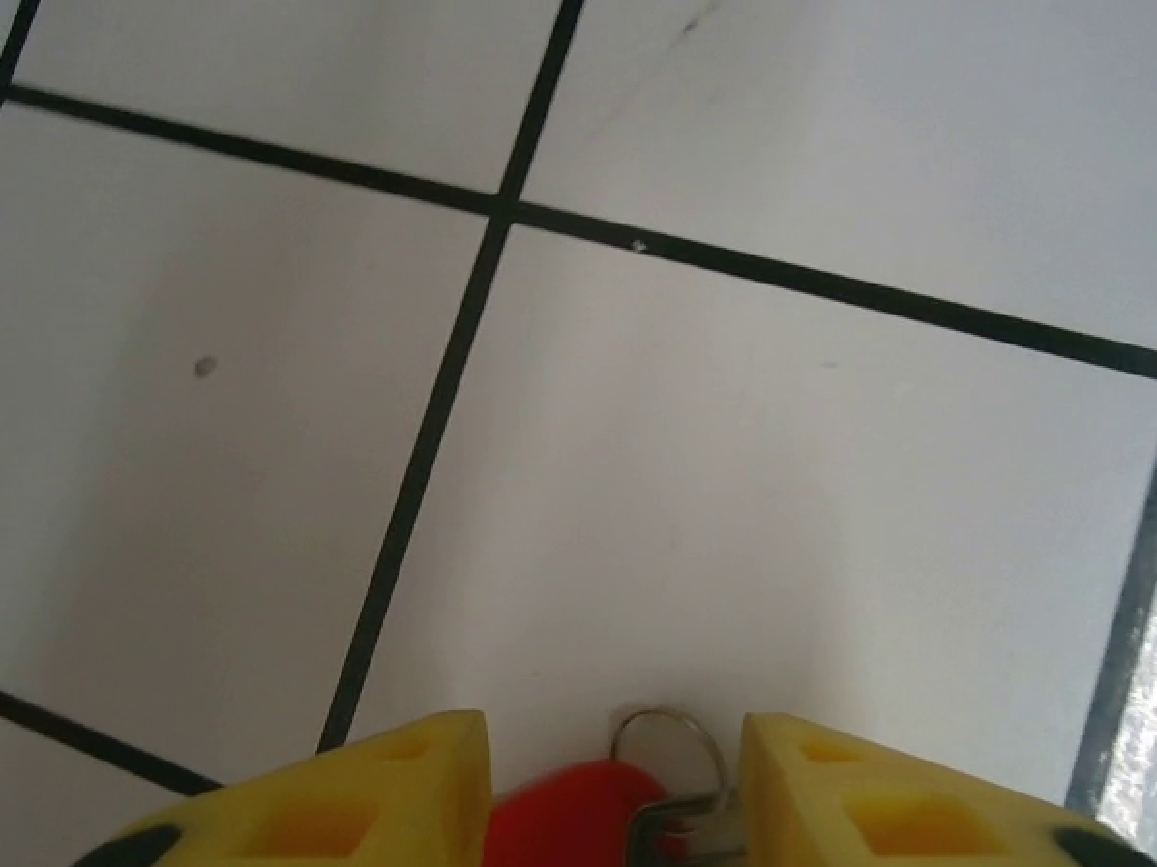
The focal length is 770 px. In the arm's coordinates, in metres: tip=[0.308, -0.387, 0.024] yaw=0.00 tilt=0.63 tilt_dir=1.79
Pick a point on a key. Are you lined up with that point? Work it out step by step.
Key: at (560, 852)
Spot straight below the gripper: (629, 727)
Error right in the image ≈ -0.009 m
Error up in the image ≈ -0.016 m
Image right, in the arm's axes = (cos(yaw), sin(yaw)) = (cos(0.00), sin(0.00)) = (1.000, 0.000)
Image up, in the arm's axes = (-sin(yaw), cos(yaw)) = (0.000, 1.000)
Move = error right * image right + error up * image up = -0.009 * (1.000, 0.000) + (-0.016) * (0.000, 1.000) = (-0.009, -0.016) m
Goal = tip + move = (0.308, -0.387) + (-0.009, -0.016) = (0.299, -0.403) m
Distance to move = sqrt((-0.009)^2 + (-0.016)^2) = 0.018 m
Lined up (within 0.02 m)? 0.018 < 0.02, so yes
